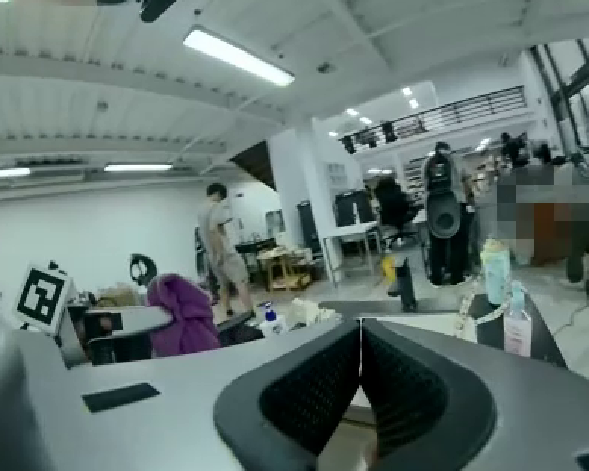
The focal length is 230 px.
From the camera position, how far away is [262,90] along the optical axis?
2.81 metres

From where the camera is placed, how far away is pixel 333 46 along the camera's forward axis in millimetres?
1998

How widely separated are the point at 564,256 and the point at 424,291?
5.535 feet

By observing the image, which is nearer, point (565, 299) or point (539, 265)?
point (565, 299)

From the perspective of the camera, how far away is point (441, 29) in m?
1.57

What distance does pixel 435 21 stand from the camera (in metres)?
1.48

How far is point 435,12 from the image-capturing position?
1.26 m

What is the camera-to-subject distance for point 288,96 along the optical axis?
3074mm

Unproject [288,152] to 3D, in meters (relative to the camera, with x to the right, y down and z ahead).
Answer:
(-0.149, -1.465, 3.967)

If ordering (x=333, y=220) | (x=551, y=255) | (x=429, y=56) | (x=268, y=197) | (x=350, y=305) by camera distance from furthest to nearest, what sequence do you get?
(x=268, y=197), (x=333, y=220), (x=429, y=56), (x=551, y=255), (x=350, y=305)

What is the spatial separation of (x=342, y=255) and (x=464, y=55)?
10.939 ft

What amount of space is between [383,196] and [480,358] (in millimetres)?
3896

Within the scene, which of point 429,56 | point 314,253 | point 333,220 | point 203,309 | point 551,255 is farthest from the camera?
point 314,253

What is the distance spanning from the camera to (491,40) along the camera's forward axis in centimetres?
144.3

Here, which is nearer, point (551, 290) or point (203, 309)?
point (203, 309)

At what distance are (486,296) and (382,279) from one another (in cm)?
257.8

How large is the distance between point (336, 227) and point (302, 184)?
1062mm

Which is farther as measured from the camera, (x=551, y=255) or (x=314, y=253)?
(x=314, y=253)

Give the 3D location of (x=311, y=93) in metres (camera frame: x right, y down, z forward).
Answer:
(0.154, -2.107, 3.054)

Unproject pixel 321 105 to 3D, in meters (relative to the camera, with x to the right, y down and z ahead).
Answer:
(0.328, -1.940, 3.099)

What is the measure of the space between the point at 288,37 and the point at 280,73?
0.39m

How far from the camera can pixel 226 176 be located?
17.340ft

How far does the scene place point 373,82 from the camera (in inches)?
99.60
